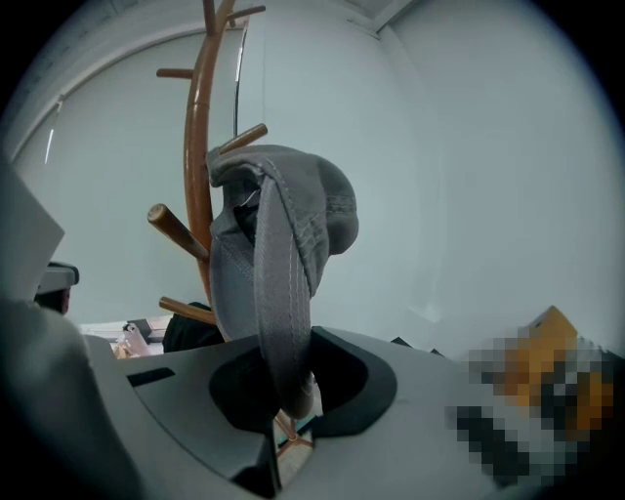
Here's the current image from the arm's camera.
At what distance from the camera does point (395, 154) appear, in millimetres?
about 602 millimetres
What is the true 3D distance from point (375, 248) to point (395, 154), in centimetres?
about 48.4 centimetres
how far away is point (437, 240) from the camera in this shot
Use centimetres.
about 70.6 centimetres
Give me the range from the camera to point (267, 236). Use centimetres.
about 6.8 centimetres
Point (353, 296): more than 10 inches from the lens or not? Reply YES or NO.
YES
